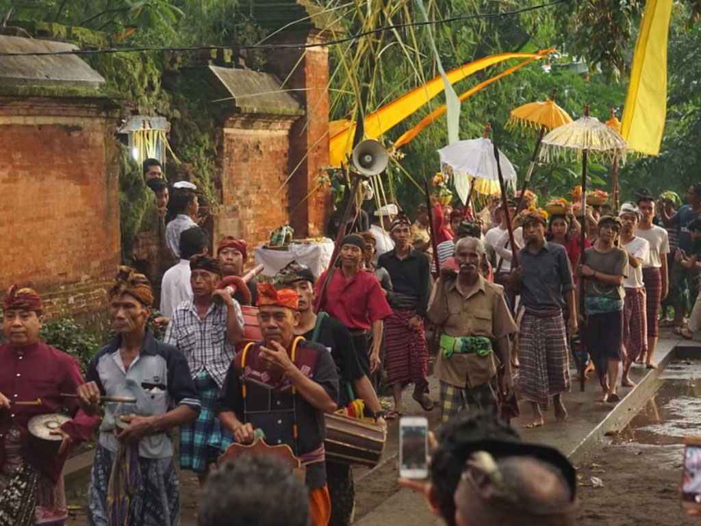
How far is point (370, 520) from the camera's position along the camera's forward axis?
8695 millimetres

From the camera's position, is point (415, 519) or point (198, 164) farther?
point (198, 164)

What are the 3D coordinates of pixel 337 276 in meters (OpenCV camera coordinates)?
(-0.10, 0.10, 10.82)

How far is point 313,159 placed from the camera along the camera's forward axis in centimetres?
1800

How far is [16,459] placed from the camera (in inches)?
287

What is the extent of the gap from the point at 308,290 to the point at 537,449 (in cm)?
525

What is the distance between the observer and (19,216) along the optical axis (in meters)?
11.8

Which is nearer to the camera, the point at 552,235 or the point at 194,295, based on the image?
the point at 194,295

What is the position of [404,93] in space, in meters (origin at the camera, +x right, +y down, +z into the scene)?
(0.76, -2.37, 20.08)

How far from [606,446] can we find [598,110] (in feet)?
58.5

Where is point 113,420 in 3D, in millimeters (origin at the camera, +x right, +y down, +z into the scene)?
(-1176, 784, 7145)

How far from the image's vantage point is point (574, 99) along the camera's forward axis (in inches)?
1097

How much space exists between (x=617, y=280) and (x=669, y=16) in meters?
2.73

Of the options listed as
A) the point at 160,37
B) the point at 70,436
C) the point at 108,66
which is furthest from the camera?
the point at 160,37

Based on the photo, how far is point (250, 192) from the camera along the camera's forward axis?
17.0 meters

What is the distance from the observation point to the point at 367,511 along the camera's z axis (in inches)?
365

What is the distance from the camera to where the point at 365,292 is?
1072 centimetres

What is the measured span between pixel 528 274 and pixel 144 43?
7060mm

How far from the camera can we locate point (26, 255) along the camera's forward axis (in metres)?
11.9

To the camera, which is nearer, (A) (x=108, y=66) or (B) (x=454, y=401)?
(B) (x=454, y=401)

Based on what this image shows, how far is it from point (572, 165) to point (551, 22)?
10.7ft

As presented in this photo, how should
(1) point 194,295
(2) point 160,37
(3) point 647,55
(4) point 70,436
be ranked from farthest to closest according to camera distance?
(2) point 160,37, (3) point 647,55, (1) point 194,295, (4) point 70,436

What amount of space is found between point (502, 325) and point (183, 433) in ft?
8.07
